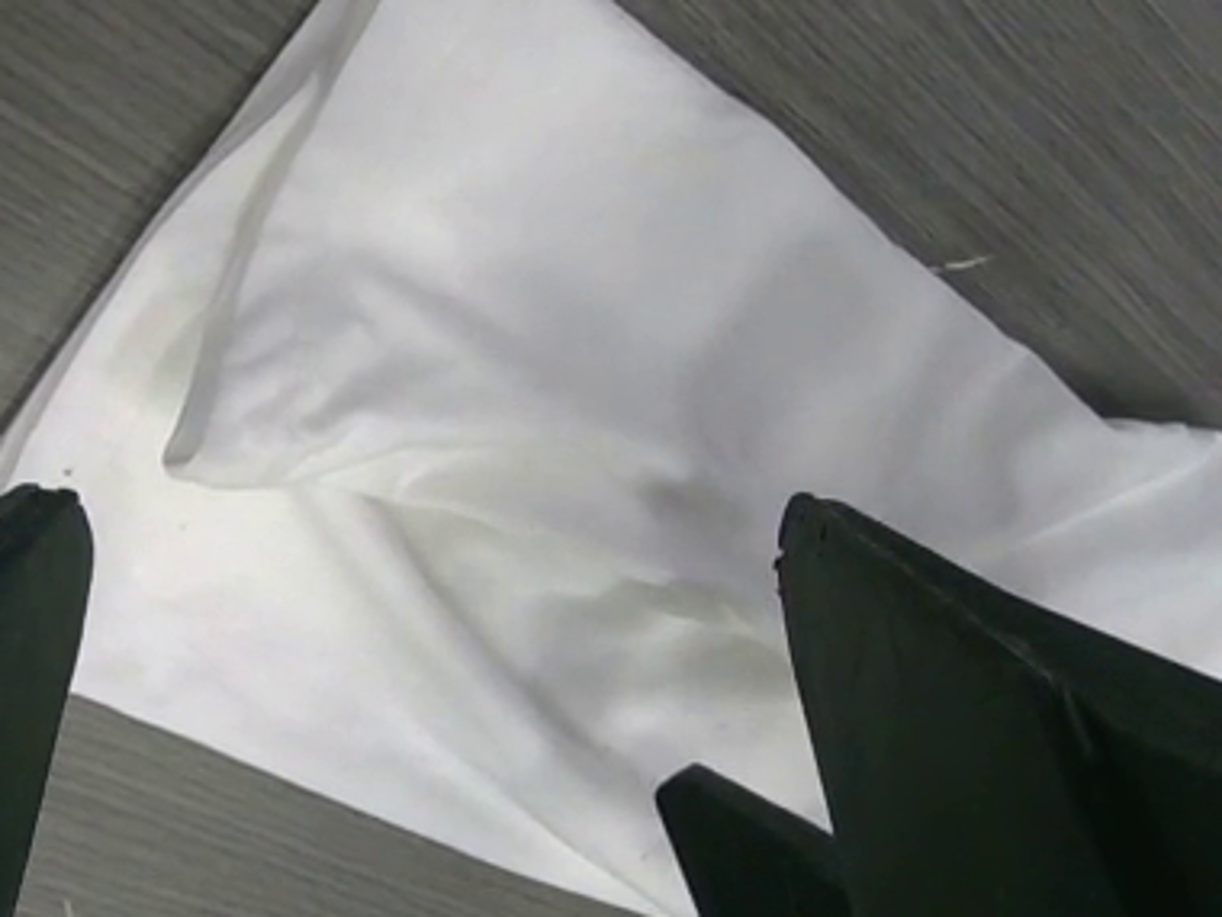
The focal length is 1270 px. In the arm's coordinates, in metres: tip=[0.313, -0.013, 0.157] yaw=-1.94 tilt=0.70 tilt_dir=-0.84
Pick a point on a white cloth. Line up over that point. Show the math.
White cloth: at (438, 416)
Going straight down, the gripper lands at: (219, 295)
Error right in the picture ≈ 0.049 m
Error up in the picture ≈ -0.032 m
Picture right, in the arm's axes = (cos(yaw), sin(yaw)) = (cos(-1.94), sin(-1.94)) = (-0.361, -0.933)
Picture up, in the arm's axes = (-sin(yaw), cos(yaw)) = (0.933, -0.361)
Move = error right × picture right + error up × picture up = 0.049 × (-0.361, -0.933) + (-0.032) × (0.933, -0.361) = (-0.048, -0.034) m
Target = tip + move = (0.313, -0.013) + (-0.048, -0.034) = (0.265, -0.047) m
Length of the move = √((-0.048)² + (-0.034)²) = 0.059 m
Lined up already (within 0.02 m)? 0.059 ≥ 0.02, so no
